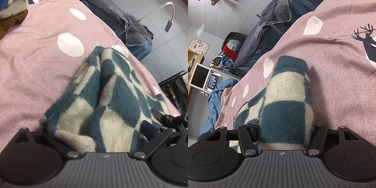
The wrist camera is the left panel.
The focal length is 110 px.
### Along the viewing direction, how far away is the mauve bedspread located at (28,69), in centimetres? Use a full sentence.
Looking through the camera, the mauve bedspread located at (28,69) is about 13 cm away.

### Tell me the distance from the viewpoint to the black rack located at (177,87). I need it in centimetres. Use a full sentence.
The black rack located at (177,87) has a depth from the camera of 73 cm.

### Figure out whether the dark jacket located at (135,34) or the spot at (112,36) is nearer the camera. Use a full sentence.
When the spot at (112,36) and the dark jacket located at (135,34) are compared by distance to the camera, the closer is the spot at (112,36).

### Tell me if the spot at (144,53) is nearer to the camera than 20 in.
Nope

